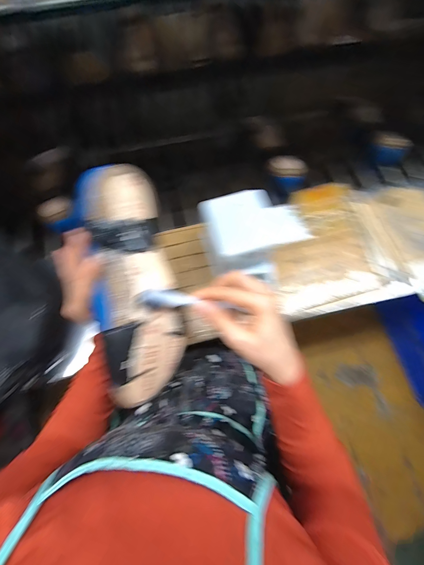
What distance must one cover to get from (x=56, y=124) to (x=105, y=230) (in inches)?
45.38

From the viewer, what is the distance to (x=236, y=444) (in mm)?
280

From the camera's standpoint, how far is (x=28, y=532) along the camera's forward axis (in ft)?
0.575

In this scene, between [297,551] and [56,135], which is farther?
[56,135]

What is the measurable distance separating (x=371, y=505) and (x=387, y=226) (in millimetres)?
1193

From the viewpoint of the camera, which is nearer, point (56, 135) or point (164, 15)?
point (164, 15)

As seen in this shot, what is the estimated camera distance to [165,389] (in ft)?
1.432

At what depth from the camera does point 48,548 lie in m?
0.164

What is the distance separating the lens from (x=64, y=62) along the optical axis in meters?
0.946

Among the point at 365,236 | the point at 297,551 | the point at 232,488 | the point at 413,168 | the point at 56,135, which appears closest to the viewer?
the point at 297,551

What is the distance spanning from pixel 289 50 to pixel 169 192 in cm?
88.1

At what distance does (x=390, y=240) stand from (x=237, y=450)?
1.615 ft

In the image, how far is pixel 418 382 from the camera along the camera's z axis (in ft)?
3.522

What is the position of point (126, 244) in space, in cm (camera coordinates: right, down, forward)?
(-8.7, -3.9, 25.3)

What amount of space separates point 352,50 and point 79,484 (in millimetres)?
1552

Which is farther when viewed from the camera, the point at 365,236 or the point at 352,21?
the point at 352,21

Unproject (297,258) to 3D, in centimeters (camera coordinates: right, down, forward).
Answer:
(16.6, -4.6, 48.7)

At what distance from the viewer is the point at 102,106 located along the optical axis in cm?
110.3

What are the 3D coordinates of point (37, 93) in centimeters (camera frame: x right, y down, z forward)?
(-66.6, -71.8, 95.7)

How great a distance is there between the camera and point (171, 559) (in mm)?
160

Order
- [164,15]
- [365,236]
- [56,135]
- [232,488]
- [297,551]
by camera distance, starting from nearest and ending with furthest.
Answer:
[297,551] → [232,488] → [365,236] → [164,15] → [56,135]

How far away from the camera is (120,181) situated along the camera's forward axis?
24.8cm

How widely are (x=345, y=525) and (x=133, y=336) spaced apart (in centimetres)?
26.3
